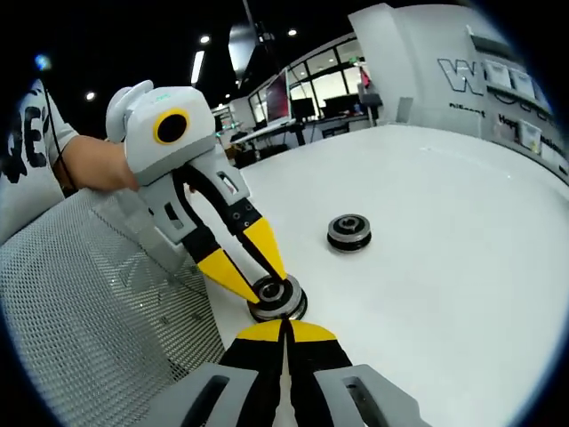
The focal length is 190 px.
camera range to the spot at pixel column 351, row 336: 4.2 inches
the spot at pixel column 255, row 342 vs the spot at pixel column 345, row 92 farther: the spot at pixel column 345, row 92
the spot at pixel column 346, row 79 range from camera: 98.4 inches
